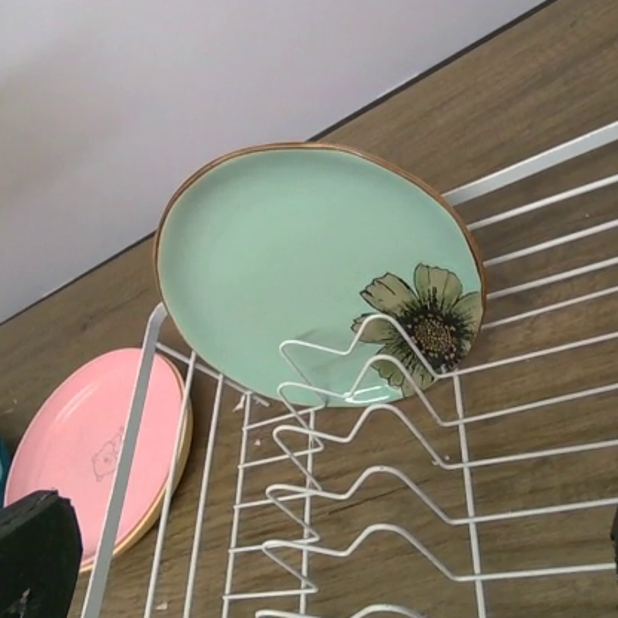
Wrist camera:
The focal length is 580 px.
**Is the width of the mint green plate at (x=290, y=241) above 0.48 metres?**
no

**What's farther from the viewpoint: the pink plate at (x=69, y=449) or the light dish rack at (x=528, y=167)?**
the pink plate

